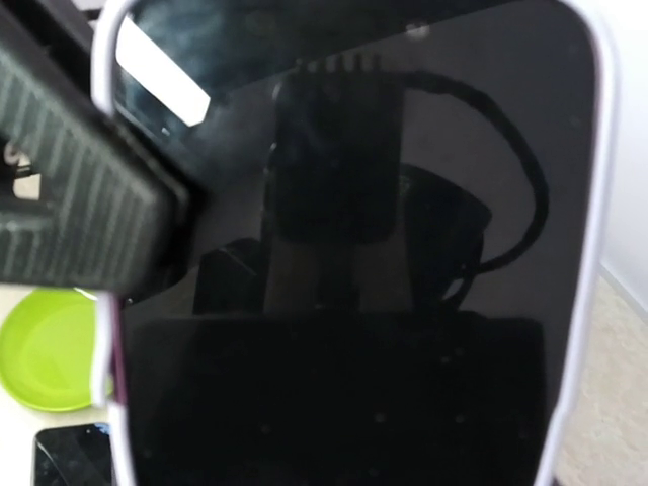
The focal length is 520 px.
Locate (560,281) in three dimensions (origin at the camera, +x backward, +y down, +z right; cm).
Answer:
(-7.3, 0.6, 3.6)

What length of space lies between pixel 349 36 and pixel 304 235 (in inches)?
1.09

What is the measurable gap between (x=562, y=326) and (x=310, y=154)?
46mm

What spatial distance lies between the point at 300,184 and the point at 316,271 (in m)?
0.01

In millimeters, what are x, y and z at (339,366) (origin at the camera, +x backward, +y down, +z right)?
(-76, 18, 3)

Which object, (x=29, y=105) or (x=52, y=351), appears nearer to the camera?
(x=29, y=105)

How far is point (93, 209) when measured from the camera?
0.211ft

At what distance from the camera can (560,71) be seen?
0.215 feet

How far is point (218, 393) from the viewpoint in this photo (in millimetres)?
79

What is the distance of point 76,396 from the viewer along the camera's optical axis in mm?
426

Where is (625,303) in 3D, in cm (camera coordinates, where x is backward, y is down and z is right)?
(-56.3, 7.2, 36.7)

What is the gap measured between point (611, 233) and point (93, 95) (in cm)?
66.8

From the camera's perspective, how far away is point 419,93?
0.214 ft

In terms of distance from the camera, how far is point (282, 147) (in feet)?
0.23

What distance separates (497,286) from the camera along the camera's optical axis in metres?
0.07

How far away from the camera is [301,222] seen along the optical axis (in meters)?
0.07

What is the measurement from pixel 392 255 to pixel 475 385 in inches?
0.94

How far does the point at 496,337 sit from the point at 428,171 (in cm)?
2.7

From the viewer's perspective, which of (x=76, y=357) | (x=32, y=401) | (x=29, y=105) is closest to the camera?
(x=29, y=105)

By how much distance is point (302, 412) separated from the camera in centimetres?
7.8

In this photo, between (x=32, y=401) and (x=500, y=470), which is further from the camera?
(x=32, y=401)

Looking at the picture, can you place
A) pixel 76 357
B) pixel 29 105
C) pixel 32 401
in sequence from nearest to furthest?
1. pixel 29 105
2. pixel 32 401
3. pixel 76 357

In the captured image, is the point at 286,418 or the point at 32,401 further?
the point at 32,401
